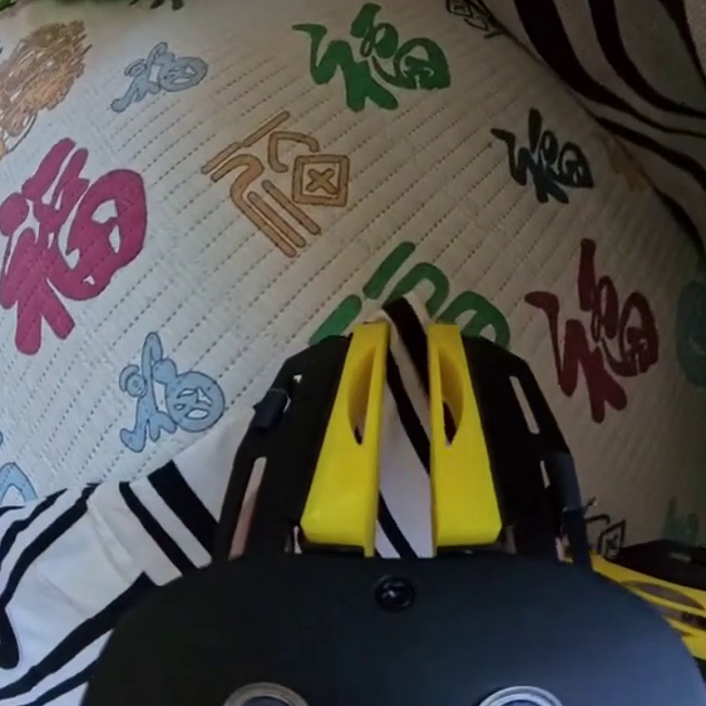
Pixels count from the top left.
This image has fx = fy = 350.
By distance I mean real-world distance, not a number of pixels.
how far away is the spot at pixel (460, 622) from the spot at pixel (347, 597)
Answer: 18 mm
Does the spot at pixel (508, 596) sit beyond the 30 mm mark from the camera?
Options: No | Yes
Answer: Yes
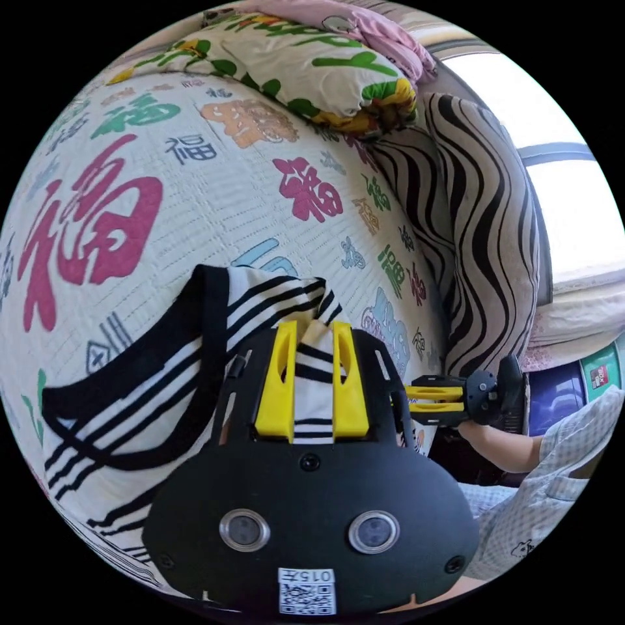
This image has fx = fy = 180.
how far away is the spot at pixel (436, 448) from the spot at pixel (208, 219)
Options: 921 mm | 1435 mm | 380 mm | 591 mm
Answer: 921 mm
Does the spot at pixel (239, 196) sit beyond the 90 mm mark from the camera?
Options: Yes | No
Answer: Yes
